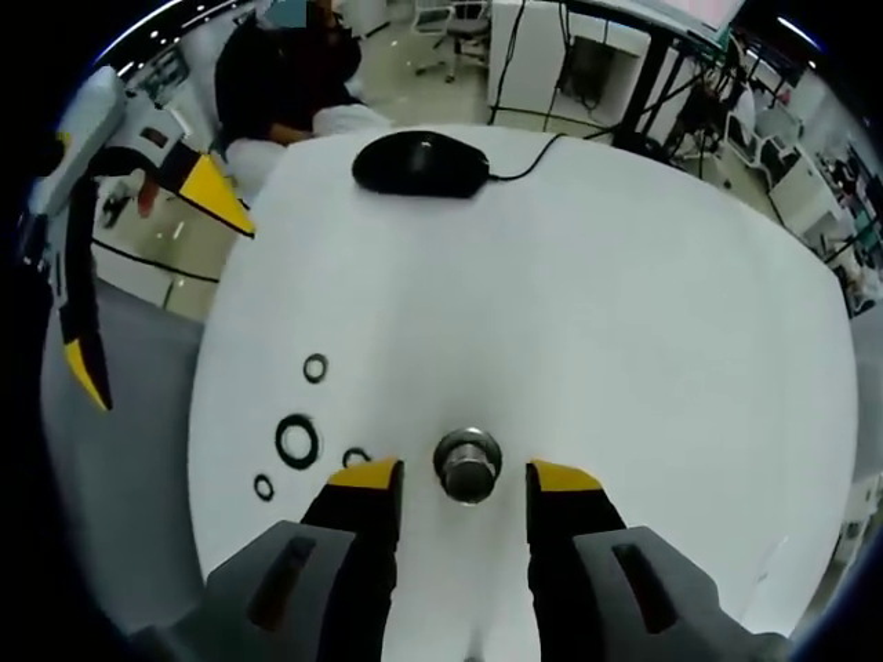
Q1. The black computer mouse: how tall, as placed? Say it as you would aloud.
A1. Three centimetres

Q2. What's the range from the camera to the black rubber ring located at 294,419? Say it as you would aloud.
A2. Sixteen centimetres

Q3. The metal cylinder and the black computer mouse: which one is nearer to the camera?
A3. The metal cylinder

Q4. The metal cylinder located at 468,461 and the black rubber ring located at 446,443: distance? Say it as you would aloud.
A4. Five centimetres

